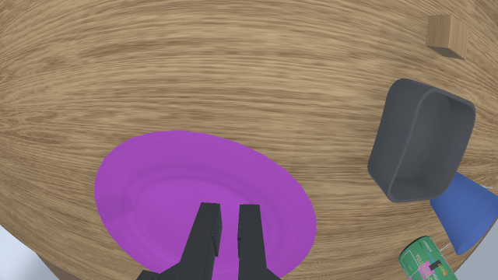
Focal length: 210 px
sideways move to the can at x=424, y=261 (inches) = 10.1 right
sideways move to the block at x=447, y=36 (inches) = 6.3 right
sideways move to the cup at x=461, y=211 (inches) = 9.1 right
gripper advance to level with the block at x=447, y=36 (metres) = 0.040
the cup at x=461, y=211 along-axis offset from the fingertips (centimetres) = 0.6
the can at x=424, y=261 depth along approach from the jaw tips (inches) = 0.6
